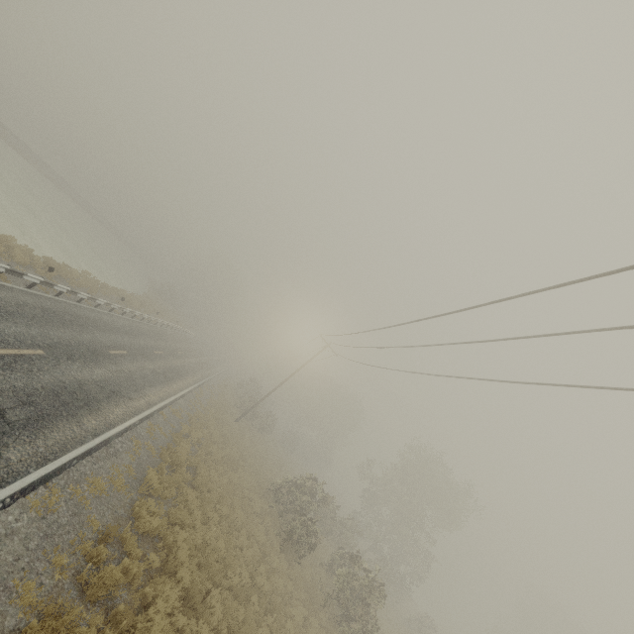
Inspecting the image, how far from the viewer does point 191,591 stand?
854 centimetres

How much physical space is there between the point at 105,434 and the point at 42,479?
346cm

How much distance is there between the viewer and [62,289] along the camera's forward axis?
1538cm

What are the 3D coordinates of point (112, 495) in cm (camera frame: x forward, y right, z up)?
(919, -593, -518)

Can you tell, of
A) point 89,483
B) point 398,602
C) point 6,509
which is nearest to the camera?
point 6,509

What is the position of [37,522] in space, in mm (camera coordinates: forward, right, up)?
(6695, -5911, -4341)

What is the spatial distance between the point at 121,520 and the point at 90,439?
2.71 meters

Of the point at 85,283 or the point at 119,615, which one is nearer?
the point at 119,615

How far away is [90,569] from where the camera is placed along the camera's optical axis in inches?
274

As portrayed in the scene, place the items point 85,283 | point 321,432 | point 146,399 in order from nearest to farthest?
point 146,399 < point 85,283 < point 321,432

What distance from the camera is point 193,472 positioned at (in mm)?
15078

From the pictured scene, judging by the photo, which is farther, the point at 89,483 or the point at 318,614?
the point at 318,614

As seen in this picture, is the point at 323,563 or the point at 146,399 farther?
the point at 323,563

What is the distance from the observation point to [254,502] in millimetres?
19078

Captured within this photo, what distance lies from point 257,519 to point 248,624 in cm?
753

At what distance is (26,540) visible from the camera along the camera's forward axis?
6.25 m

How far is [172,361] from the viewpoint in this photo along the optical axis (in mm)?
26109
